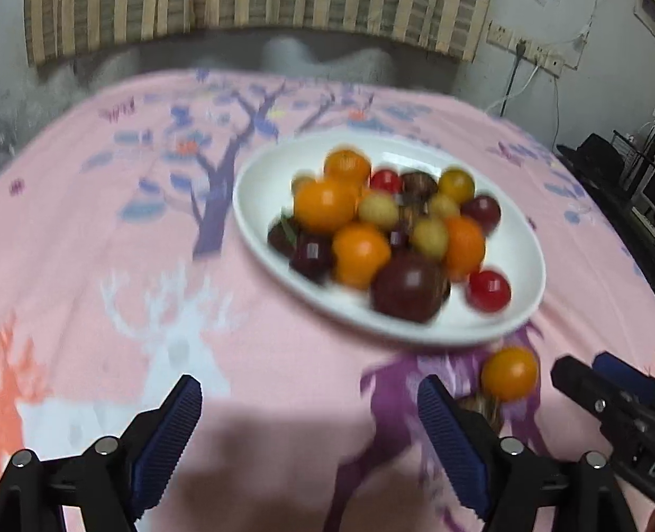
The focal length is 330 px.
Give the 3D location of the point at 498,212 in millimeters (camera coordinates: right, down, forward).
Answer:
(151, -50, 258)

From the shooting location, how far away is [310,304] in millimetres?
199

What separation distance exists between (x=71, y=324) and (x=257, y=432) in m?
0.139

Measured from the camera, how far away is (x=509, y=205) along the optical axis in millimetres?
281

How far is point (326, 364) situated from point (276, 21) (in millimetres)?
926

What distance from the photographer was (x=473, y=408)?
6.05 inches

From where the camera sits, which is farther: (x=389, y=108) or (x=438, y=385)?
(x=389, y=108)

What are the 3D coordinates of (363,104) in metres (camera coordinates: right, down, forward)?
(0.057, -0.251, 0.461)

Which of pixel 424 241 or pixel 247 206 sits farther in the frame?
pixel 247 206

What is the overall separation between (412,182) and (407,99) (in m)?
0.352

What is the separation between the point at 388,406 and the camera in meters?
0.163

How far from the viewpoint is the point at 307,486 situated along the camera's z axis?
0.128 m

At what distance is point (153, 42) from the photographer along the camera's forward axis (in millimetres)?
729

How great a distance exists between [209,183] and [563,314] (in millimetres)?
336

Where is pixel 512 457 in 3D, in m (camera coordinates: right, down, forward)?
(0.049, 0.047, 0.063)

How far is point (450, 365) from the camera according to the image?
0.186 m

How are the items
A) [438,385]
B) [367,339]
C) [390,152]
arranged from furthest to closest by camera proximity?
[390,152] → [367,339] → [438,385]

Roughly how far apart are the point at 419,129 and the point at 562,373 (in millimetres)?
409

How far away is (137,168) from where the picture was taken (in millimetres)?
285

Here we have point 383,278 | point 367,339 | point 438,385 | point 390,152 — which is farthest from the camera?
point 390,152

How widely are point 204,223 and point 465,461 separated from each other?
0.238 meters

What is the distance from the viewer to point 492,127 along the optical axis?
54.1 centimetres

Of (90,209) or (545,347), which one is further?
(90,209)
